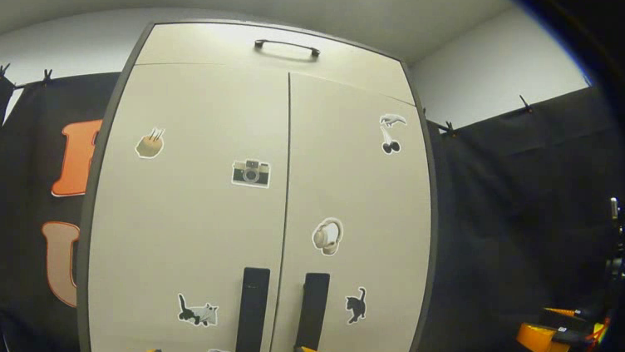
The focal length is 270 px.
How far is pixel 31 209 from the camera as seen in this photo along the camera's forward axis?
494 mm

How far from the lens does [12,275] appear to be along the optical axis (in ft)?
1.209

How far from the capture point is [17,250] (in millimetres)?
418

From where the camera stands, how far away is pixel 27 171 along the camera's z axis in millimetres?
519

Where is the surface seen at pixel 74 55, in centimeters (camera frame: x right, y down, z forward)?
(-99.5, -74.8, 75.4)

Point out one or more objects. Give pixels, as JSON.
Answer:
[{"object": "cabinet", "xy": [253, 238]}]

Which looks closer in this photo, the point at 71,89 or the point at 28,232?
the point at 28,232

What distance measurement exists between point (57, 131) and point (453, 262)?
1444 mm

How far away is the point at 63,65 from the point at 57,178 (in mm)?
697

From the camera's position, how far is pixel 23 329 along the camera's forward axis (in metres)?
0.318

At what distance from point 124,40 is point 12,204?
95.3 centimetres

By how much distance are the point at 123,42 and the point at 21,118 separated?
600 millimetres

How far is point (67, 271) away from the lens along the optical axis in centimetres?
50.0

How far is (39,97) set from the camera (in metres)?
0.625

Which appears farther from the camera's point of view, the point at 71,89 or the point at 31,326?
the point at 71,89

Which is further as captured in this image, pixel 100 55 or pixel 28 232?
pixel 100 55

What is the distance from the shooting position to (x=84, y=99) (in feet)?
2.359

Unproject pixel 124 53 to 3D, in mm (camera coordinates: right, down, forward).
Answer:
(-745, -682, 854)
